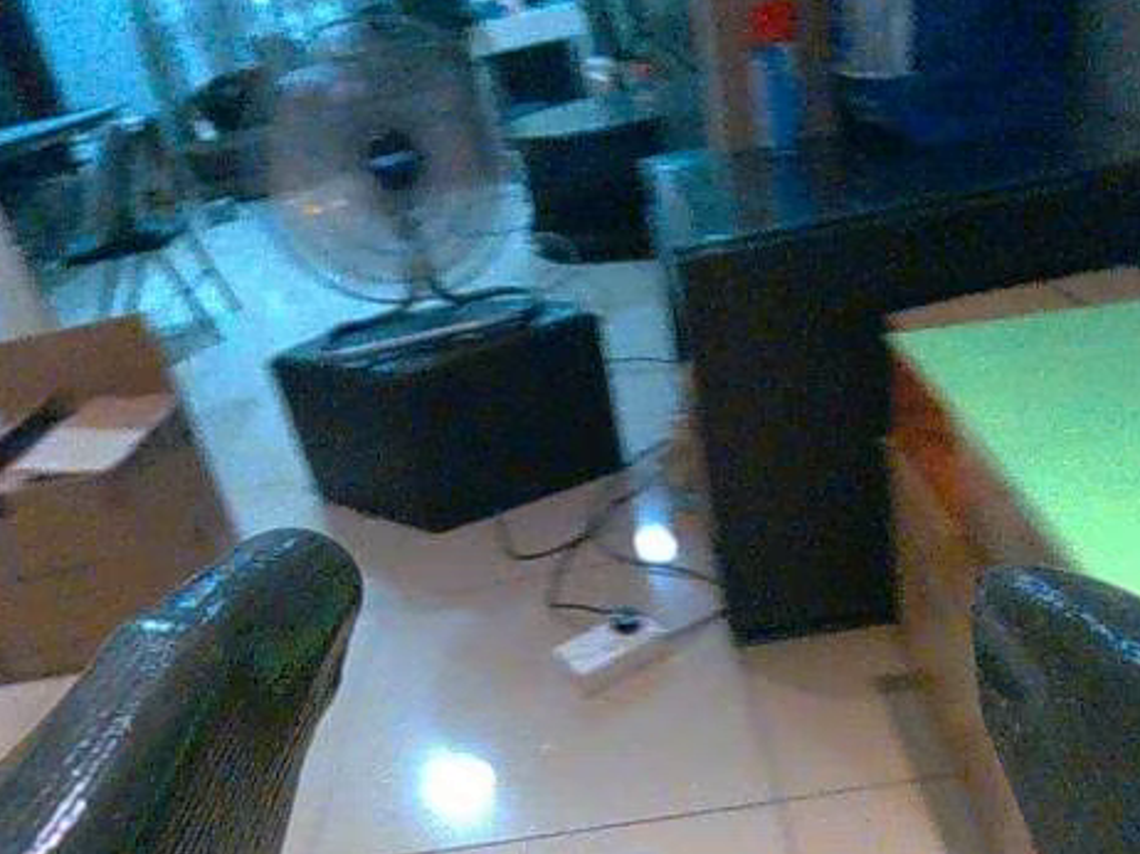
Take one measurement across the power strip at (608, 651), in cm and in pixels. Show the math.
Real size ≈ 12.8 cm
Endpoints: (569, 673), (658, 625)
Size in pixels = sqrt((658 - 569)^2 + (673 - 625)^2) = 101 px
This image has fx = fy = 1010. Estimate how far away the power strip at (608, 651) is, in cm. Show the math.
Depth = focal length * real size / size in pixels = 1010 * 12.8 / 101 = 128.0 cm
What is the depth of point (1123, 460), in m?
0.541
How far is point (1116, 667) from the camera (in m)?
0.079
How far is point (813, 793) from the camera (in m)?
1.073
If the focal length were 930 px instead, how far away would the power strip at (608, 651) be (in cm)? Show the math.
Depth = focal length * real size / size in pixels = 930 * 12.8 / 101 = 117.9 cm
